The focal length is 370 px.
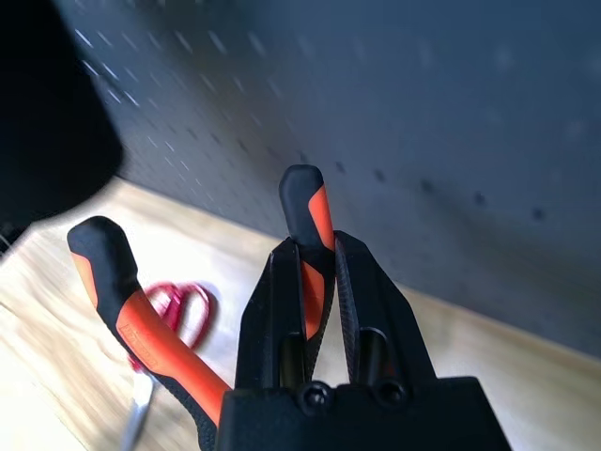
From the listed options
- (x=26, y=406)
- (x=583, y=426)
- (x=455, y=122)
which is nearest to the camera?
(x=455, y=122)

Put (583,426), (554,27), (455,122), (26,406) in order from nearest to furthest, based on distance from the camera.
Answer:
1. (554,27)
2. (455,122)
3. (583,426)
4. (26,406)

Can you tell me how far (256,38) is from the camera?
148 millimetres

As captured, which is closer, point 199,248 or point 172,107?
point 172,107

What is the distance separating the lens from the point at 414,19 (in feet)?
0.36

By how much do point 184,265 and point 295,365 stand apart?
0.30 metres

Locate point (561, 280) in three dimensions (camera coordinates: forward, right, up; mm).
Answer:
(185, 133, -28)

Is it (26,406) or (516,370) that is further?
(26,406)

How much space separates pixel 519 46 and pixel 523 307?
17.5 cm

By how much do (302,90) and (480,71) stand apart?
72 mm

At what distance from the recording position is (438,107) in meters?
0.13

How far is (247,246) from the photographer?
0.35 metres

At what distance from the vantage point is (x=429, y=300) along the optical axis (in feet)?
0.91

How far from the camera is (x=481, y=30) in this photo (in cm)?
10.4

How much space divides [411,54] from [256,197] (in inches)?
7.05

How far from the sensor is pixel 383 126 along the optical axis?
154 mm

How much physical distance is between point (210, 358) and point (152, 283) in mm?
106

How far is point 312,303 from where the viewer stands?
0.404ft

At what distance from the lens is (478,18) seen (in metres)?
0.10

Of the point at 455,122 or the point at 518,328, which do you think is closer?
the point at 455,122

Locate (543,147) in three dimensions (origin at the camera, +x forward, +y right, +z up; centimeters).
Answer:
(12.5, 8.4, 2.6)

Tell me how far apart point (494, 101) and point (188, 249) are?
1.024ft

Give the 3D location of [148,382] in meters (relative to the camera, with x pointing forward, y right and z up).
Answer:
(0.302, -0.120, -0.129)
